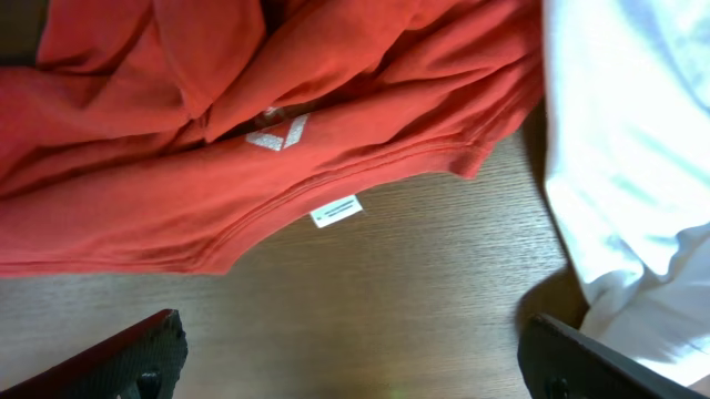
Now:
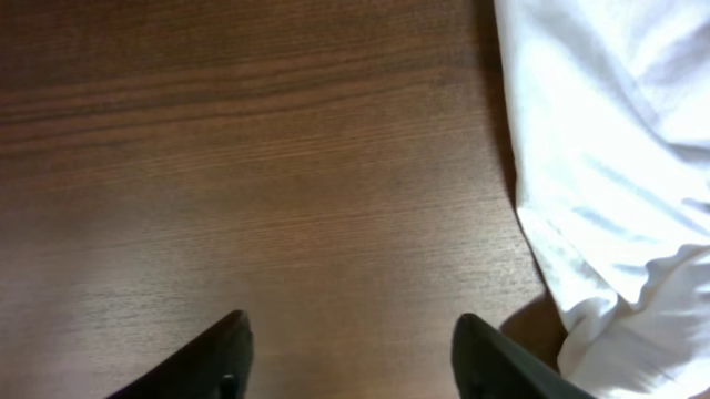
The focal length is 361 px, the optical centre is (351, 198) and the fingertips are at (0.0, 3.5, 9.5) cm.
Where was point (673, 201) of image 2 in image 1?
[707, 168]
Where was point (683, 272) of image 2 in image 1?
out of view
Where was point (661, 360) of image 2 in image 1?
[688, 331]
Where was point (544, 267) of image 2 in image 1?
[568, 241]
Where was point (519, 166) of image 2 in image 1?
[552, 136]
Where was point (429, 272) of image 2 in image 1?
[449, 247]
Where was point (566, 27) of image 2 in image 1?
out of view
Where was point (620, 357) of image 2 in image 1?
[646, 328]
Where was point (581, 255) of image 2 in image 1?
[612, 227]
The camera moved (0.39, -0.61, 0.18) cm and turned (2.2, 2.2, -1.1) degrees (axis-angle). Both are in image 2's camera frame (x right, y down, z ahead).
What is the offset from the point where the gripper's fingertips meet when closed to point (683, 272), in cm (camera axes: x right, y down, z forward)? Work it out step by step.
Same point in image 1: out of view, so can't triangulate
Estimated depth ≈ 21.2 cm
Right of the camera ≈ 19.7 cm
Down from the camera ≈ 4.4 cm
From the fingertips = (right, down, depth) − fingertips = (19.7, 4.4, 21.2) − (0.0, 3.5, 9.5) = (19.7, 0.9, 11.7) cm
Is that point where the fingertips would close? no
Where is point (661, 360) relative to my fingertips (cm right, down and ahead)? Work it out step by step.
Same point in image 1: (688, 331)
Lens distortion: small
With the camera's turn undone = (688, 331) rotated by (-2.2, -2.2, 1.1) degrees = (665, 348)
Parallax in y = 348 − 360 = -12 px
Pixels from centre = 348 − 198 = 150 px
Depth = (focal length × move down − pixels from centre × move ahead) ÷ parallax = (361 × (-0.61) − 150 × 0.18) ÷ (-12) = (-220.21 − 27) ÷ (-12) = -247.21 ÷ (-12) = 20.6 cm
Right of the camera ≈ 17.9 cm
Down from the camera ≈ 9.4 cm
From the fingertips = (right, down, depth) − fingertips = (17.9, 9.4, 20.6) − (0.0, 3.5, 9.5) = (17.9, 5.9, 11.1) cm
Is that point where the fingertips would close? no
